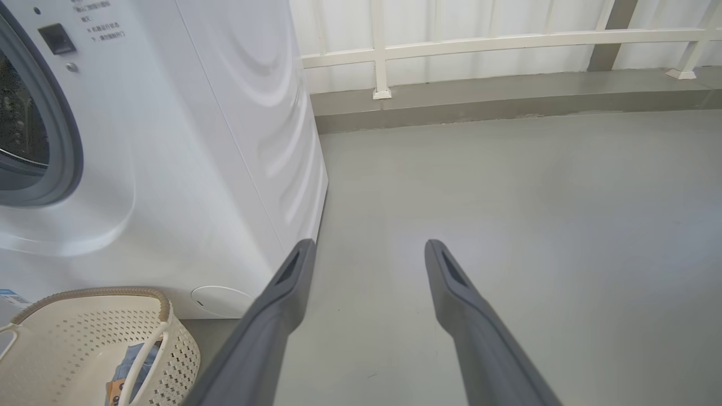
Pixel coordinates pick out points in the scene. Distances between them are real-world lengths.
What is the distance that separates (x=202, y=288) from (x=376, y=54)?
0.872 m

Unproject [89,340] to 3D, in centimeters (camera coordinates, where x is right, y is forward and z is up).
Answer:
(-47.8, 46.8, -24.3)

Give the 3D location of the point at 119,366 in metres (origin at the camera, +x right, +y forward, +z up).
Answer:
(-0.325, 0.360, -0.221)

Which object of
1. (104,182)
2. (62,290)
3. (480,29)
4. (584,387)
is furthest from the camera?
(480,29)

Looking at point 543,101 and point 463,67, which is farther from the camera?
point 463,67

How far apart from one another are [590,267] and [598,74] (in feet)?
3.094

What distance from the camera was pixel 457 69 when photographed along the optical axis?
1.120 m

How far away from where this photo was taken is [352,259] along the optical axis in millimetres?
585

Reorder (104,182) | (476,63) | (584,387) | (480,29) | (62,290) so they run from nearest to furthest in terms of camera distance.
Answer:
(104,182) → (584,387) → (62,290) → (480,29) → (476,63)

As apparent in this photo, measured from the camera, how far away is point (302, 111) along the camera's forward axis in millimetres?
557

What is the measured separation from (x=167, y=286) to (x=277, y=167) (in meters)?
0.248

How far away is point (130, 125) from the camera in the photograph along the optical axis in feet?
0.806

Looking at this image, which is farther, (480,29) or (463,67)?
(463,67)

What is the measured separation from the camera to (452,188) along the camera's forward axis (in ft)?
2.371

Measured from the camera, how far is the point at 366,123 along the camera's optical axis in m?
1.017

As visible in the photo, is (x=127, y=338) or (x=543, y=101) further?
(x=543, y=101)

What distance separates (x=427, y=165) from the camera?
81.6cm

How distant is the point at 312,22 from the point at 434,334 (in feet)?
3.211

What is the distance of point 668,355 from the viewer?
37.5 centimetres

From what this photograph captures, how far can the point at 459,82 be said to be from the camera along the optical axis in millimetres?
1120

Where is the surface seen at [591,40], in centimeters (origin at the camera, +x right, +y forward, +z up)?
(76.7, 89.6, 54.1)

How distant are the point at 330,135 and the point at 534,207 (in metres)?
0.708

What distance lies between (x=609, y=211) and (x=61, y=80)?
895 mm
